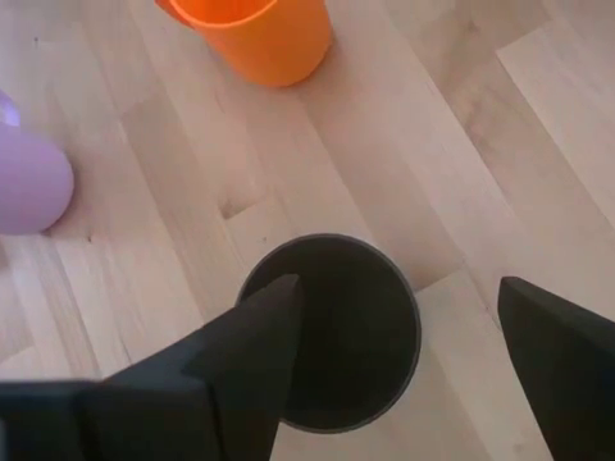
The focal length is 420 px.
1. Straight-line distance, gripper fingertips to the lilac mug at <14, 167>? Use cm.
That's about 31.5 cm.
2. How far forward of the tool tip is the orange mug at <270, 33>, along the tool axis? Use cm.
Around 17.4 cm forward.
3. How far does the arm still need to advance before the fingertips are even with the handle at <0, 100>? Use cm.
24.0 cm more.
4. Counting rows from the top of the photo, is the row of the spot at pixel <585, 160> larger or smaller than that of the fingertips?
The row number is smaller for the spot at pixel <585, 160>.
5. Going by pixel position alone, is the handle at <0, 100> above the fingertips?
Yes.
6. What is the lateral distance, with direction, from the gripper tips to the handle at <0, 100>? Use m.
From here, 0.299 m to the left.
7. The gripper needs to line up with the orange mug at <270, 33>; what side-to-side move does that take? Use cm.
For the orange mug at <270, 33>: 6.9 cm to the left.
